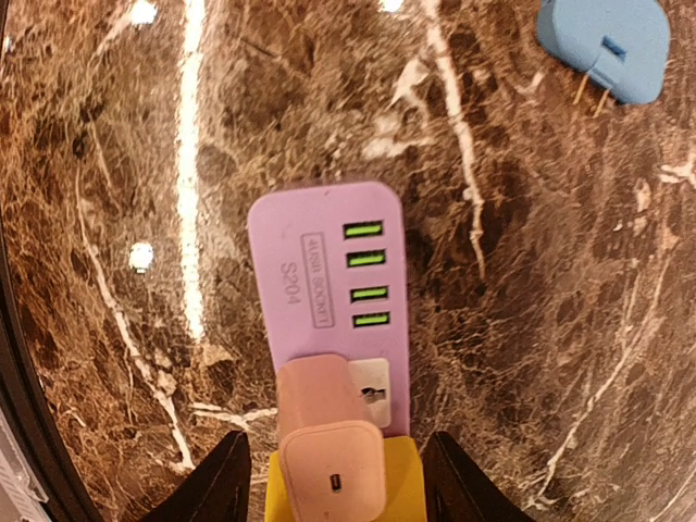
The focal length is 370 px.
Going left to right through the image, is the yellow socket block near (405, 467) the first of the light blue charger near (614, 40) and the yellow socket block near (405, 467) you would count?
[a] yes
[b] no
Answer: a
Which way, left or right, should the view swing so the shot moves off the yellow socket block near (405, 467) and onto the light blue charger near (614, 40)?
[a] left
[b] right
Answer: b
